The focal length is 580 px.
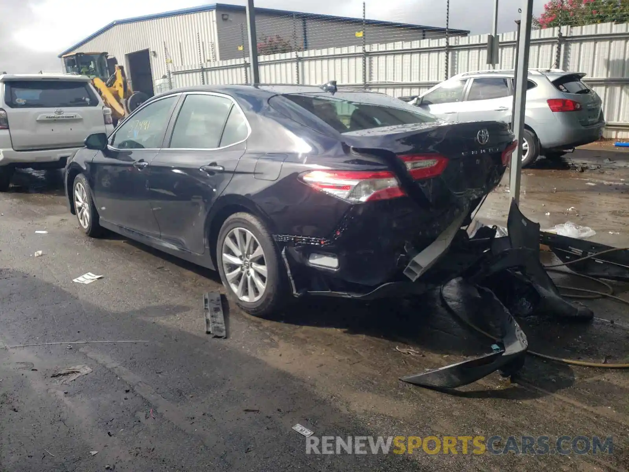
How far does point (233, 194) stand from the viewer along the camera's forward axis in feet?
13.5

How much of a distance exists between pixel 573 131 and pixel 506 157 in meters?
6.99

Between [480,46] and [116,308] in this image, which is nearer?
[116,308]

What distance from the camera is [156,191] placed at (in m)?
4.96

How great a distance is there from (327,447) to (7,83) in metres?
9.07

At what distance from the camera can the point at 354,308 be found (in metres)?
4.43

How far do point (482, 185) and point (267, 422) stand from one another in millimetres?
2110

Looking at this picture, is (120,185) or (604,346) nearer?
(604,346)

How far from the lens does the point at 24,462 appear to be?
2.67 m

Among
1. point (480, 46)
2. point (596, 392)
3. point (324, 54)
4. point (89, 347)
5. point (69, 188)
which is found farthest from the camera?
point (324, 54)

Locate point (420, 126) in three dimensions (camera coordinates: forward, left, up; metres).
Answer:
(3.96, -0.72, 0.74)

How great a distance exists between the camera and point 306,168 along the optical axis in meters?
3.66

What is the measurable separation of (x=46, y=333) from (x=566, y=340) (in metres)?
3.53

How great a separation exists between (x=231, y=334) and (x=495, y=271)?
1.84 meters

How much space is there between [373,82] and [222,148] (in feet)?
49.5

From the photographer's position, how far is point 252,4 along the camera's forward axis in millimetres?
9359

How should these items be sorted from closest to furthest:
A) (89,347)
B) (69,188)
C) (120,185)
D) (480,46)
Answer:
1. (89,347)
2. (120,185)
3. (69,188)
4. (480,46)

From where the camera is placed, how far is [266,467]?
261 centimetres

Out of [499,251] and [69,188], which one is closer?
[499,251]

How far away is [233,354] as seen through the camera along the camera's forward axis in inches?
146

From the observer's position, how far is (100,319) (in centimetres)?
433

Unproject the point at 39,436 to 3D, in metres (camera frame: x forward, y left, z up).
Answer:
(2.87, 1.35, -0.98)

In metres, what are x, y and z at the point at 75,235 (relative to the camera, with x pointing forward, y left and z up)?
(6.84, 2.80, 0.01)
